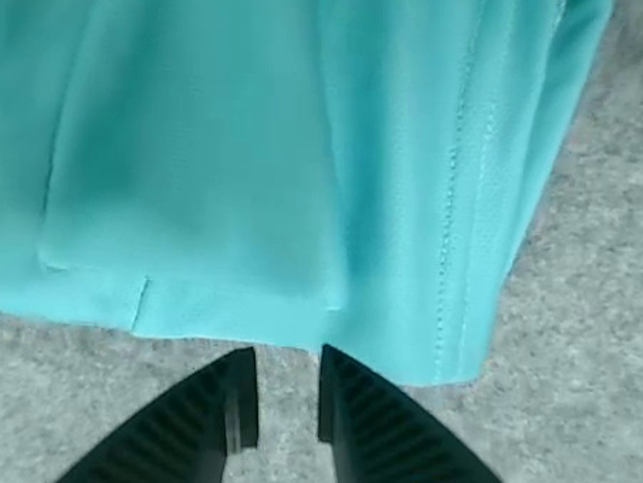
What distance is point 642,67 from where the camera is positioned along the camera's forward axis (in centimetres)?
15.5

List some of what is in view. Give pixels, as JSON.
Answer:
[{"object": "teal shirt", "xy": [270, 128]}]

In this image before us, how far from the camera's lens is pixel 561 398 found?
194 mm

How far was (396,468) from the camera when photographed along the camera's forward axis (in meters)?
0.096

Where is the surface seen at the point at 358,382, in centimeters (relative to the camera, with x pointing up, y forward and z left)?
(-2.6, 12.0, -0.7)

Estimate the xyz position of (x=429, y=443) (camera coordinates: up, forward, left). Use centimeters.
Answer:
(-3.2, 10.3, -1.7)

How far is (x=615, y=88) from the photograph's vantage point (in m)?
0.156

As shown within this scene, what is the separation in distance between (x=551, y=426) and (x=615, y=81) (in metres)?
0.102

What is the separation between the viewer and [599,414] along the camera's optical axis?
0.198 metres

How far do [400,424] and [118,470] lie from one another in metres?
0.045

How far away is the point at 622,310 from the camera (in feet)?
0.601

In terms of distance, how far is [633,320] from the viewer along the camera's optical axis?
18.5cm

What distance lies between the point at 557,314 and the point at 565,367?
0.019m

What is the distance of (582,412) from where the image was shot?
0.197m
